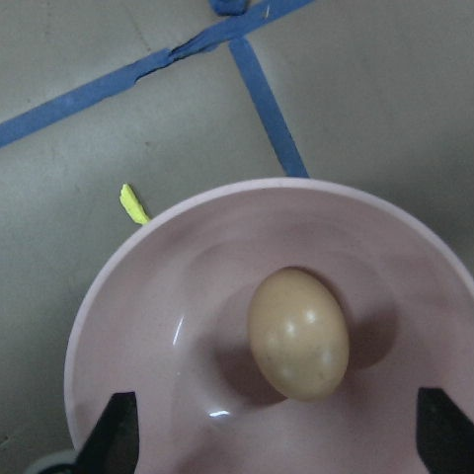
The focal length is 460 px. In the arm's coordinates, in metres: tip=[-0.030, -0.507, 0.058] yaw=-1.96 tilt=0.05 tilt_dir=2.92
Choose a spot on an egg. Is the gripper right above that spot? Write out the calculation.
Egg: at (296, 323)
Going straight down, the gripper lands at: (267, 365)
Gap right in the picture ≈ 0.012 m
Gap up in the picture ≈ 0.018 m
Picture right, in the arm's axes = (cos(yaw), sin(yaw)) = (cos(-1.96), sin(-1.96)) = (-0.379, -0.925)
Picture up, in the arm's axes = (-sin(yaw), cos(yaw)) = (0.925, -0.379)
Move = gap right * picture right + gap up * picture up = 0.012 * (-0.379, -0.925) + 0.018 * (0.925, -0.379) = (0.012, -0.018) m
New position = tip + move = (-0.030, -0.507) + (0.012, -0.018) = (-0.018, -0.525) m
Length of the move = sqrt(0.012^2 + (-0.018)^2) = 0.022 m
Lined up (within 0.02 m)? 0.022 >= 0.02, so no
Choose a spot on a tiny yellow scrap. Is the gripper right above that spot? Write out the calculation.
Tiny yellow scrap: at (129, 201)
Going straight down, the gripper lands at: (267, 365)
Gap right in the picture ≈ -0.061 m
Gap up in the picture ≈ 0.067 m
Picture right, in the arm's axes = (cos(yaw), sin(yaw)) = (cos(-1.96), sin(-1.96)) = (-0.379, -0.925)
Picture up, in the arm's axes = (-sin(yaw), cos(yaw)) = (0.925, -0.379)
Move = gap right * picture right + gap up * picture up = -0.061 * (-0.379, -0.925) + 0.067 * (0.925, -0.379) = (0.085, 0.031) m
New position = tip + move = (-0.030, -0.507) + (0.085, 0.031) = (0.055, -0.476) m
Length of the move = sqrt(0.085^2 + 0.031^2) = 0.090 m
Lined up (within 0.02 m)? 0.090 >= 0.02, so no
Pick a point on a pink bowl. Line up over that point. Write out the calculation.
Pink bowl: at (160, 331)
Going straight down, the gripper lands at: (267, 365)
Gap right in the picture ≈ -0.047 m
Gap up in the picture ≈ 0.009 m
Picture right, in the arm's axes = (cos(yaw), sin(yaw)) = (cos(-1.96), sin(-1.96)) = (-0.379, -0.925)
Picture up, in the arm's axes = (-sin(yaw), cos(yaw)) = (0.925, -0.379)
Move = gap right * picture right + gap up * picture up = -0.047 * (-0.379, -0.925) + 0.009 * (0.925, -0.379) = (0.026, 0.040) m
New position = tip + move = (-0.030, -0.507) + (0.026, 0.040) = (-0.004, -0.467) m
Length of the move = sqrt(0.026^2 + 0.040^2) = 0.048 m
Lined up before the move (within 0.02 m)? 0.048 >= 0.02, so no
